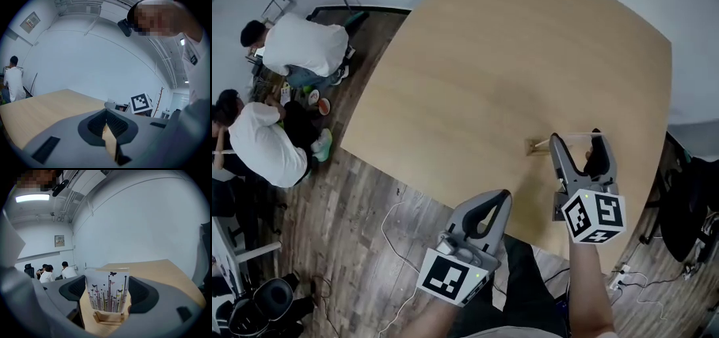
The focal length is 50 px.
In the depth comparison of the white card at column 107, row 293 and the spot at column 91, row 244, the closer one is the white card at column 107, row 293.
Seen from the camera, the spot at column 73, row 240 lies further off than the spot at column 96, row 244 by about 983 millimetres.
Measured in 3D, the distance from the white card at column 107, row 293 to the spot at column 104, row 292 is 6 millimetres.
Seen from the camera, the spot at column 93, row 287 lies at a depth of 84 millimetres.
